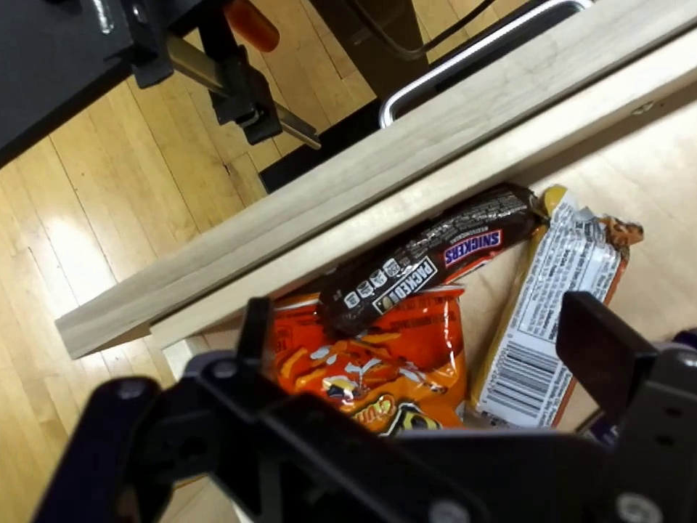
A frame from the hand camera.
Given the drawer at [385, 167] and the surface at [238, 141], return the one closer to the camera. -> In the depth comparison of the drawer at [385, 167] and the surface at [238, 141], the closer one is the drawer at [385, 167].
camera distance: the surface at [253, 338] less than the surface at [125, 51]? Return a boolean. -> True
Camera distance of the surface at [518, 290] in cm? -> The surface at [518, 290] sits 26.7 cm from the camera.
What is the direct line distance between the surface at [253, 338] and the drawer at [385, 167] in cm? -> Measured in 3D, the distance from the surface at [253, 338] to the drawer at [385, 167] is 9.3 cm.
